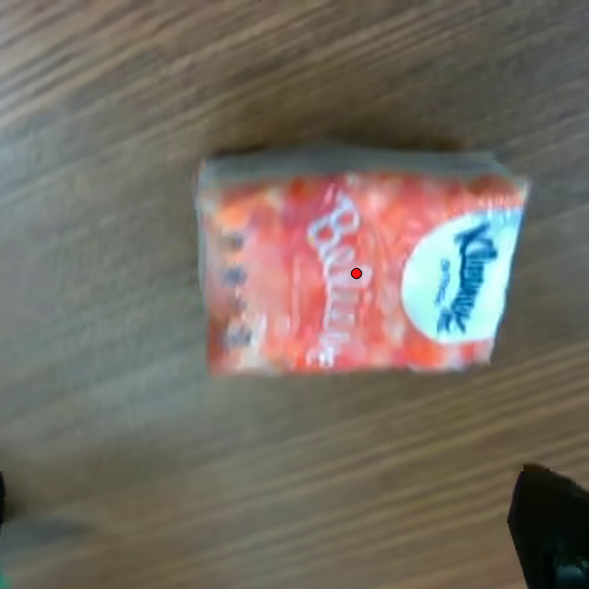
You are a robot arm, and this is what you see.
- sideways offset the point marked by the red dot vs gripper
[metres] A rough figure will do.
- 0.02 m to the right to line up with the point marked by the red dot.
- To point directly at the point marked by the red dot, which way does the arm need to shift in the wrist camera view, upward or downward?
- That's a move up.
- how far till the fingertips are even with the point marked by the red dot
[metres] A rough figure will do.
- Looks like 0.04 m.
